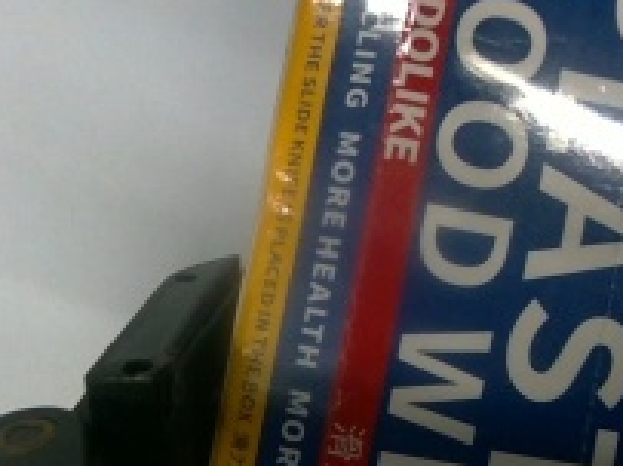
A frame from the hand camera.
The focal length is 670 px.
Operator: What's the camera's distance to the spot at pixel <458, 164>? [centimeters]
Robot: 7.0 centimeters
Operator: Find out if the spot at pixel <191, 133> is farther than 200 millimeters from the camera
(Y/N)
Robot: N
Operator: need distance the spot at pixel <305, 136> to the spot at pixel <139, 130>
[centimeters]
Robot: 6.8 centimeters
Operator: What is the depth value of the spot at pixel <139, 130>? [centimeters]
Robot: 13.0 centimeters
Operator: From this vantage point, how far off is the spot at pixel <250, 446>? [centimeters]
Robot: 6.7 centimeters
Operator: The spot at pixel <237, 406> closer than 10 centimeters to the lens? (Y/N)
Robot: Y
